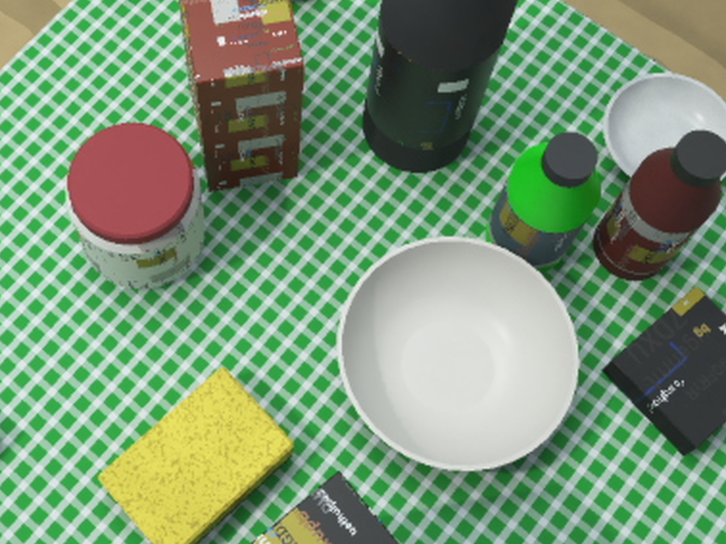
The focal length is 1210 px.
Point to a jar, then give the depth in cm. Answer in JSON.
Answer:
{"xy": [137, 204], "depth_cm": 72.6}

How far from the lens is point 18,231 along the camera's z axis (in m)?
0.815

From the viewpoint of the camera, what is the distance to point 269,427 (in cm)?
75.3

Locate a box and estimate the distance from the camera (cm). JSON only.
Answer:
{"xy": [241, 60], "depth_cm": 68.7}

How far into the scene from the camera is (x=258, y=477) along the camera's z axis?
2.442 ft

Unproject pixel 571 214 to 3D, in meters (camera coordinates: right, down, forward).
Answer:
(0.123, -0.035, 0.740)

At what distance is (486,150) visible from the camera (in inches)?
33.88

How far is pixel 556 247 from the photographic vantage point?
78.3 cm

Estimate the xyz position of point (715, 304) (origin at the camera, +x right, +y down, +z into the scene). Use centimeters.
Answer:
(22.2, 1.9, 80.7)

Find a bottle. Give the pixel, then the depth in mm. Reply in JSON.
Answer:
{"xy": [546, 200], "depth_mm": 734}

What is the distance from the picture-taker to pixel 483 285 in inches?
31.85

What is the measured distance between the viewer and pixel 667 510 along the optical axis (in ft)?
2.592

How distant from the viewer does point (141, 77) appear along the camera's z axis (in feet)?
2.821
